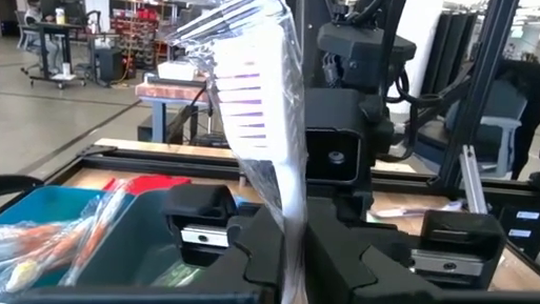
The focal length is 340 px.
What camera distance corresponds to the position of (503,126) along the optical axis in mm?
2128

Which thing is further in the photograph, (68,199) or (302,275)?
(68,199)

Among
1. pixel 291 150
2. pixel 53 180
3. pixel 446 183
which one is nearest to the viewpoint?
pixel 291 150

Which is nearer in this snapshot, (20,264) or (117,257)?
(20,264)

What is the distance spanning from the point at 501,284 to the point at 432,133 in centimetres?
214.7

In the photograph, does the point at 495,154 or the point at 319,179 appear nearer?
the point at 319,179

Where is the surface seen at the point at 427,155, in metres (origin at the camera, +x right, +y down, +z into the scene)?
(1.053, 0.023, 2.305)

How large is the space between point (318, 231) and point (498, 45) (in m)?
0.681

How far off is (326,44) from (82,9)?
5.402 meters

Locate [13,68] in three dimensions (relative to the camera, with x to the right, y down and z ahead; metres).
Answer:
(-3.751, -1.215, 4.853)

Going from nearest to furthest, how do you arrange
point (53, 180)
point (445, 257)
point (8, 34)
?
1. point (445, 257)
2. point (53, 180)
3. point (8, 34)

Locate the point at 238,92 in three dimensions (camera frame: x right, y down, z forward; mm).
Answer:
(-8, -15, 88)

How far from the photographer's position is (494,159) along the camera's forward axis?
7.334ft

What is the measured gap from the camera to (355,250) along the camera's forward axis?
2.84 inches

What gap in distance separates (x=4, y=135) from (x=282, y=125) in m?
3.966

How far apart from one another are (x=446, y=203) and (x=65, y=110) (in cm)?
445.7

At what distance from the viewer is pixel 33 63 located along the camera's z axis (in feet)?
16.078

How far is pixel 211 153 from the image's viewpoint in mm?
779

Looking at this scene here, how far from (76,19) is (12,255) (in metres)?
5.295

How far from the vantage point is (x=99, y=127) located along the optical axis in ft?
11.715

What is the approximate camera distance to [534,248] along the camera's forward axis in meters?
0.729

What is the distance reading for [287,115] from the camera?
0.088 meters

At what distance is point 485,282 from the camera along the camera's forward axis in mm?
181
